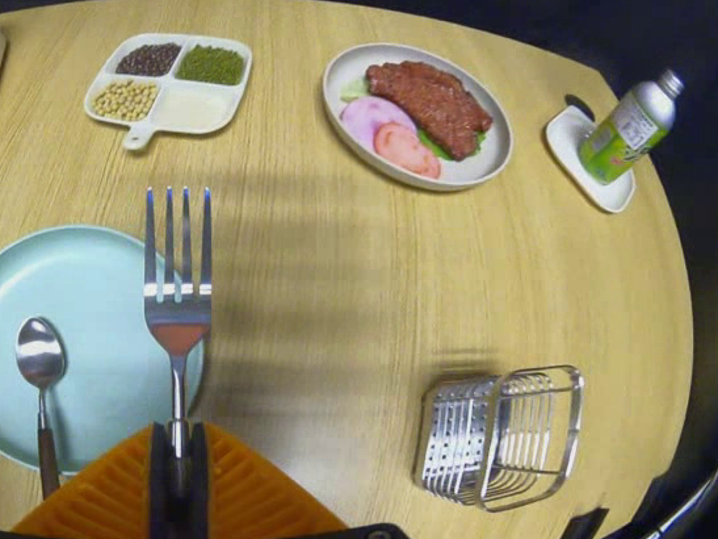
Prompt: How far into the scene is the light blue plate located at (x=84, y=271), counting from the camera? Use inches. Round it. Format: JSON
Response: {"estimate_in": 11}

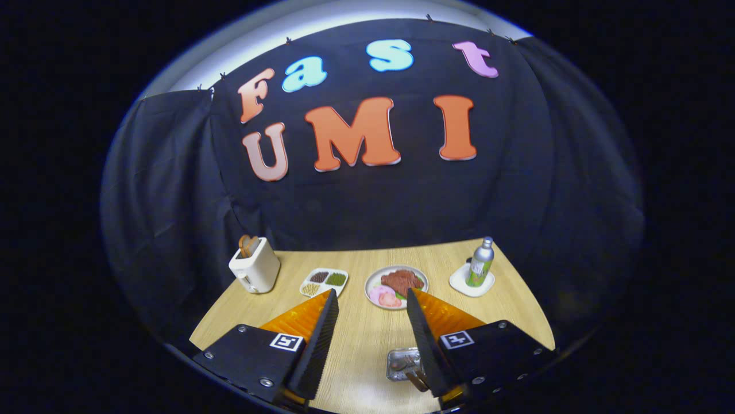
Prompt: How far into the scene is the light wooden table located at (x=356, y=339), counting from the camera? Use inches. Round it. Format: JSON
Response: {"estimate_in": 16}

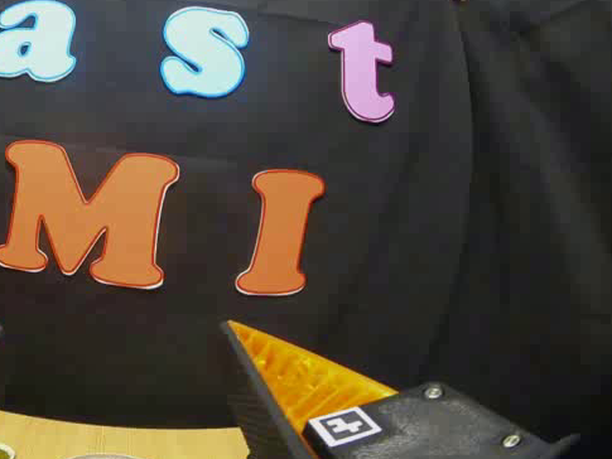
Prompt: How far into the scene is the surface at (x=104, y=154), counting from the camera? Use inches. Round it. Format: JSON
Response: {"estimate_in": 29}

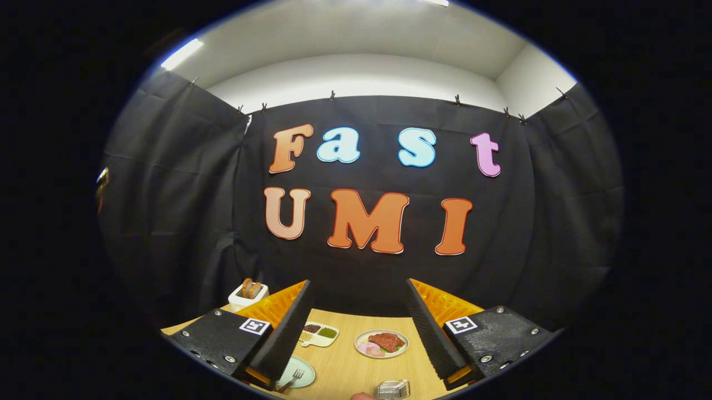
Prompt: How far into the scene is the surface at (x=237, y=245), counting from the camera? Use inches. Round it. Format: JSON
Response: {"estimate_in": 38}

